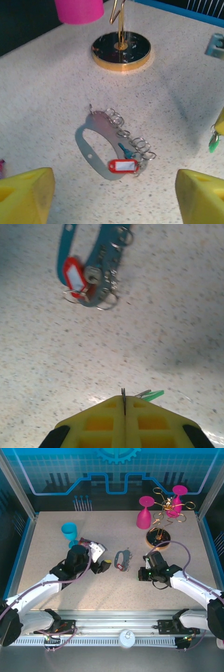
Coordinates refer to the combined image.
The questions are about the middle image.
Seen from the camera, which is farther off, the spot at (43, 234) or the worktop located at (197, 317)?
the spot at (43, 234)
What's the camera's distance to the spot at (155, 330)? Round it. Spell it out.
six inches
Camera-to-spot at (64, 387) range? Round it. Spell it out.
eight inches
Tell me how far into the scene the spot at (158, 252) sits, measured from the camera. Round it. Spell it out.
six inches
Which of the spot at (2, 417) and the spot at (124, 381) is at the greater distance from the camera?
the spot at (2, 417)
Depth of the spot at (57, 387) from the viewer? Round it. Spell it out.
eight inches
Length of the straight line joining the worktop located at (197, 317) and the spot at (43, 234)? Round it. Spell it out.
eight inches
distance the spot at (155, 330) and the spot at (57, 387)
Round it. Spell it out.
five inches
